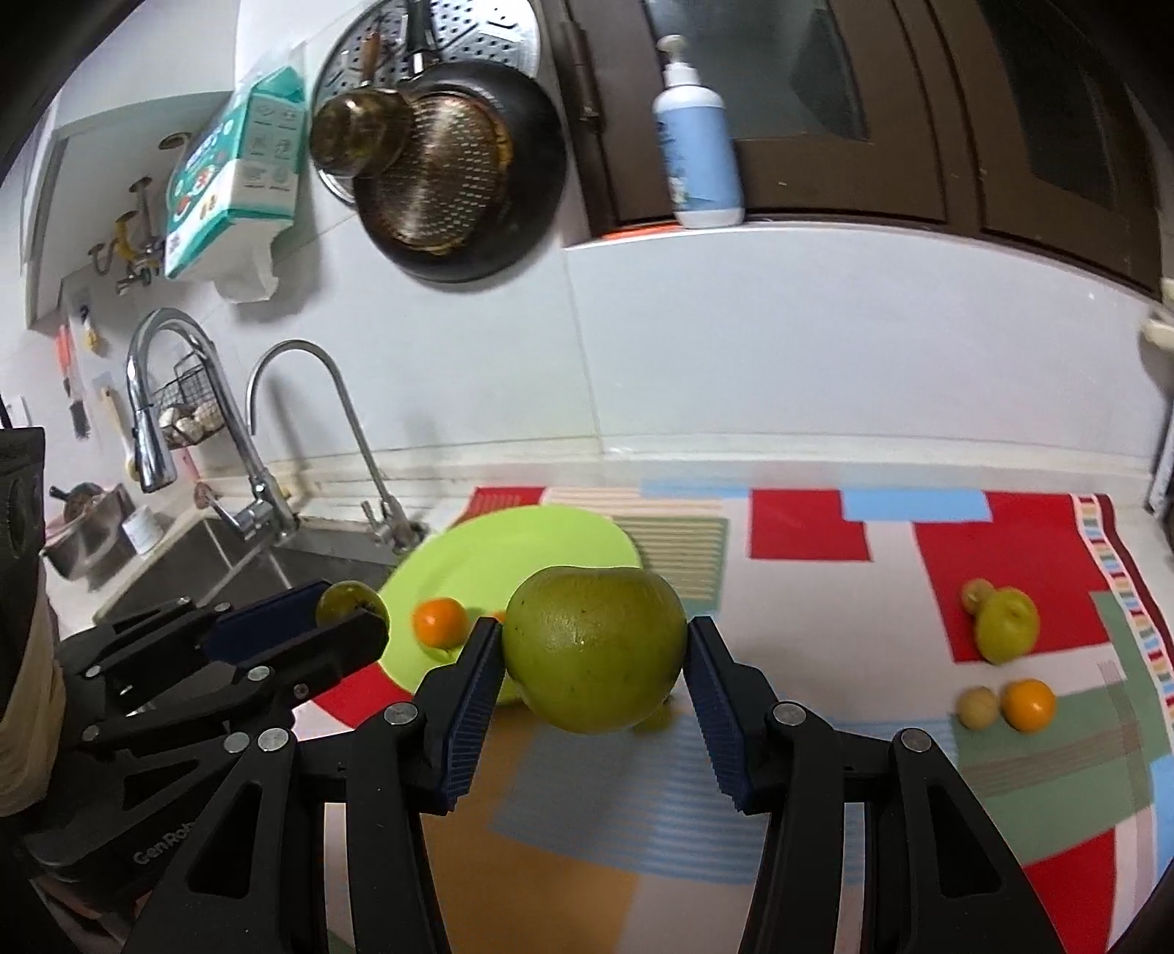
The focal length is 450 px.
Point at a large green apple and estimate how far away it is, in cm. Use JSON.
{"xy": [593, 643], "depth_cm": 9.9}
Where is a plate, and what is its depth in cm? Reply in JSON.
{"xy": [478, 561], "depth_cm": 40.2}
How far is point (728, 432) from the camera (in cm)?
40.9
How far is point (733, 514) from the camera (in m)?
0.392
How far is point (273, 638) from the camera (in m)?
0.133
